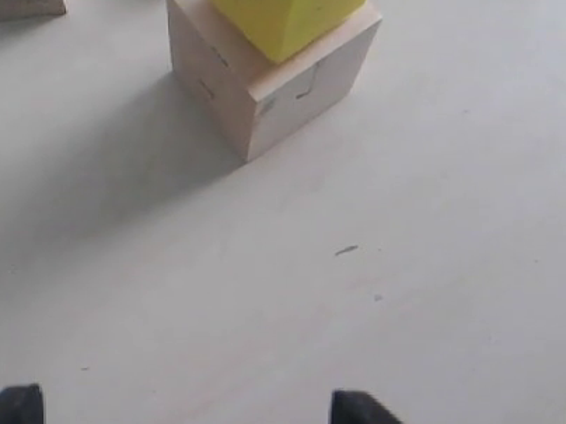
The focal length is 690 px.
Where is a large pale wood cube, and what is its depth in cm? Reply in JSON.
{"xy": [279, 84], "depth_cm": 33.9}
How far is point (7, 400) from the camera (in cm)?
10.7
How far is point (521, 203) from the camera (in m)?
0.41
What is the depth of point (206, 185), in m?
0.41
